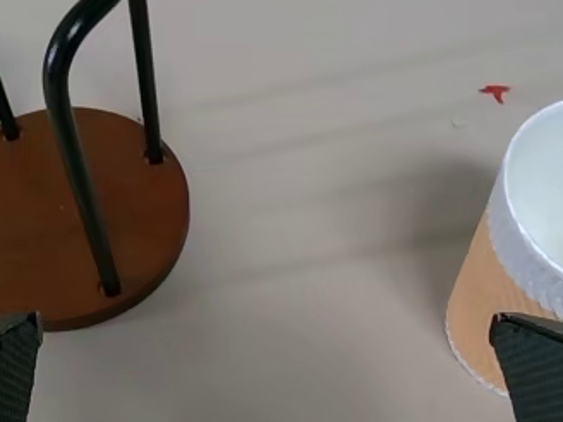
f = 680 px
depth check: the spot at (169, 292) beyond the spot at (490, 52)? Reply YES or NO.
NO
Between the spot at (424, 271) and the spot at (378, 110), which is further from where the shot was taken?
the spot at (378, 110)
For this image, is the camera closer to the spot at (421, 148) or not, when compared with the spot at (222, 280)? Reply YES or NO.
NO
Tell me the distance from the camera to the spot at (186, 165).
29.9cm
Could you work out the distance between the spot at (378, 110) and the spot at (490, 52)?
6.8cm
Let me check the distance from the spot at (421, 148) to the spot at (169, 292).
12.9cm
